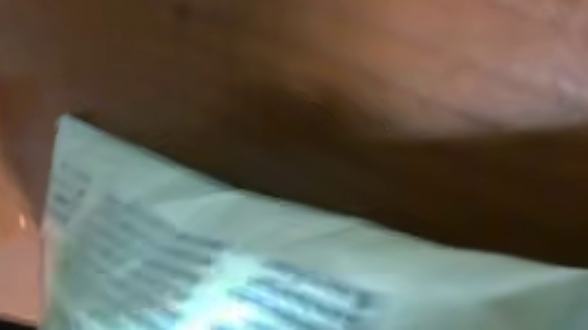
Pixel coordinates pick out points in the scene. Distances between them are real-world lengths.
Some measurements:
Q: distance between the spot at (x=519, y=300) and the spot at (x=537, y=263)? Answer in a sentence.
The estimated distance from the spot at (x=537, y=263) to the spot at (x=519, y=300) is 0.8 centimeters.
Report the depth value at the spot at (x=537, y=263). Answer in a sentence.
Looking through the camera, the spot at (x=537, y=263) is about 8.1 centimeters away.
What's farther from the viewpoint: the spot at (x=519, y=300) or the spot at (x=205, y=90)? Answer in a sentence.
Comparing how far the spot at (x=519, y=300) and the spot at (x=205, y=90) are from the camera, the farther is the spot at (x=205, y=90).
Find the depth of the spot at (x=387, y=107). Answer in a sentence.
The z-distance from the camera to the spot at (x=387, y=107) is 9.3 centimeters.
I want to know how far the spot at (x=571, y=250) is from the camera. Answer in a sentence.
In camera coordinates, the spot at (x=571, y=250) has a depth of 7.9 centimeters.
